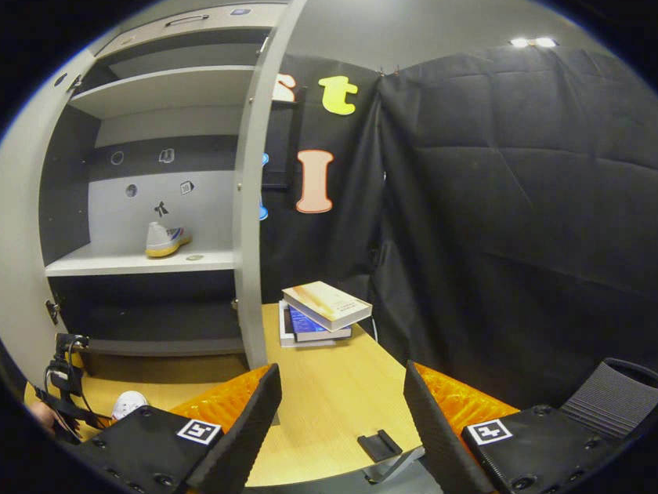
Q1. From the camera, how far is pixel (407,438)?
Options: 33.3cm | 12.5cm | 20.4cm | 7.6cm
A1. 33.3cm

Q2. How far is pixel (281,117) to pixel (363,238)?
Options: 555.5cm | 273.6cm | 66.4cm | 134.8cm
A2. 66.4cm

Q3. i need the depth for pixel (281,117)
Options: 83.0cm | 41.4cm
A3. 83.0cm

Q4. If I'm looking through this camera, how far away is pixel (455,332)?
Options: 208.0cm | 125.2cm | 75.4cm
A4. 75.4cm

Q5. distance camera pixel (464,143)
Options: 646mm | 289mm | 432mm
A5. 646mm

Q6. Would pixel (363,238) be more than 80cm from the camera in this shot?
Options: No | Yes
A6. Yes

